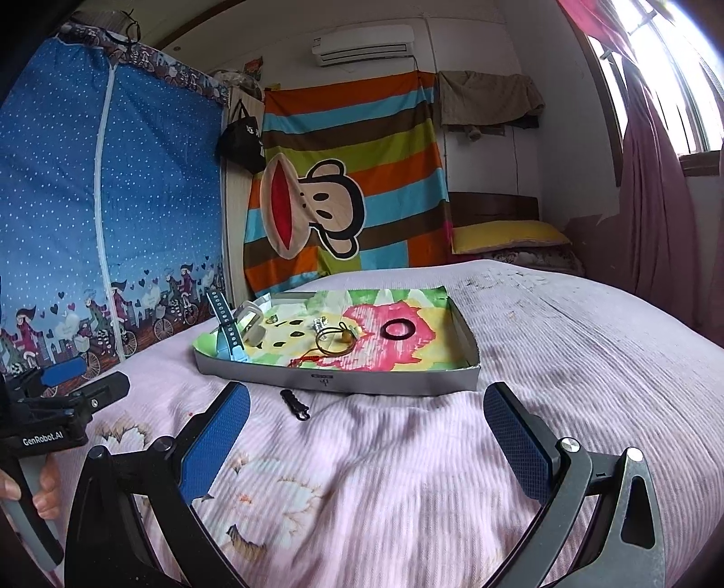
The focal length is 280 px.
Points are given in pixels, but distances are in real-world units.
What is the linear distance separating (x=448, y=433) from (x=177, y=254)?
1152 millimetres

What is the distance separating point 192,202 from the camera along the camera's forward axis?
3.305 ft

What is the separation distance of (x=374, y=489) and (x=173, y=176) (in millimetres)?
1248

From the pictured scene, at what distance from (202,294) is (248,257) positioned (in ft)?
1.64

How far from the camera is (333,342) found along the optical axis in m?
0.39

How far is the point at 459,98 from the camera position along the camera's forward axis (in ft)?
4.69

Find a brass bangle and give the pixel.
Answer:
(333, 342)

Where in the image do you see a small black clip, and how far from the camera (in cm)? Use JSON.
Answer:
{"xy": [294, 404], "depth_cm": 26.4}

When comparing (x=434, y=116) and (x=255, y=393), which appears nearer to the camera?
(x=255, y=393)

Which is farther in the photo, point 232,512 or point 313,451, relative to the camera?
point 313,451

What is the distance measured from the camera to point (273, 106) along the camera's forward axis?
1.53 m

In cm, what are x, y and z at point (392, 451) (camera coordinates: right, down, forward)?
(2.1, 10.9, 18.6)

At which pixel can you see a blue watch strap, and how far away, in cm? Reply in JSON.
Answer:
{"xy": [226, 328], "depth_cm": 29.5}

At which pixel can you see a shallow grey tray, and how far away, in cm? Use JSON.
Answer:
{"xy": [398, 382], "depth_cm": 26.8}

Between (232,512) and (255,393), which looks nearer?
(232,512)

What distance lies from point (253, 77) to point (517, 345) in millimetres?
2082

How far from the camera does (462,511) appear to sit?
13.8cm

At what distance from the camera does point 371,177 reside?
1.66 metres

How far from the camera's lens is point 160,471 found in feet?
0.16

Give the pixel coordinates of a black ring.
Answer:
(398,329)

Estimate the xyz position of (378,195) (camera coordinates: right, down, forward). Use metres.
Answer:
(0.095, -0.691, 1.653)

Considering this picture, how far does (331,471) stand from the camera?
178mm
